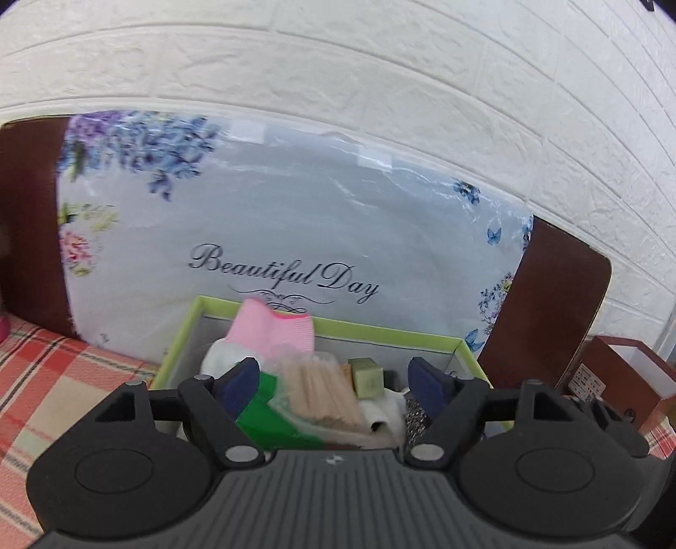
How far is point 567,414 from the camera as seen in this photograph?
6.6cm

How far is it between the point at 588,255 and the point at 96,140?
57.1 cm

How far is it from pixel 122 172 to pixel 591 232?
0.55 m

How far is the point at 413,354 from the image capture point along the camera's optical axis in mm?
323

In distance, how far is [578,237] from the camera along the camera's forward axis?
321 mm

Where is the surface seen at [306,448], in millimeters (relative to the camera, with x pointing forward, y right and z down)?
(171, -16, 98)

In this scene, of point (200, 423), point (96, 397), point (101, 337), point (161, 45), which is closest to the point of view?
point (200, 423)

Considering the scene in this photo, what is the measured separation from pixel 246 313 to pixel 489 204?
0.820 feet

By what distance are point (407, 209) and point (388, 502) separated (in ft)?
0.82

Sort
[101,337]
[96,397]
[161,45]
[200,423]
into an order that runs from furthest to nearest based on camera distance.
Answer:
[101,337] > [96,397] > [161,45] > [200,423]

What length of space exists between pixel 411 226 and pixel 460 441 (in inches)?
9.06

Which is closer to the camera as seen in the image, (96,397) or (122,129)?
(122,129)

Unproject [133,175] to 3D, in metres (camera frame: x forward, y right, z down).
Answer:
(0.221, -0.174, -0.096)

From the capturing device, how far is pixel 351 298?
0.968 ft

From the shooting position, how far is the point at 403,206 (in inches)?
10.36

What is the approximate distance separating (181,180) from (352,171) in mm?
144

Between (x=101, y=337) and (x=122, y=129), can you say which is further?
(x=101, y=337)

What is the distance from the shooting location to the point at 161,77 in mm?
208

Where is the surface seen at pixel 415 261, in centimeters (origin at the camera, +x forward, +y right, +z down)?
(28.6, 7.7, -2.3)

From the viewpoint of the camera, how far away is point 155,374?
28.6 cm

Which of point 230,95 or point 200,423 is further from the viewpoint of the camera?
point 230,95

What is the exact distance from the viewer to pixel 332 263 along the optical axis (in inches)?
10.97

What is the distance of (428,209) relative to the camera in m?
0.27
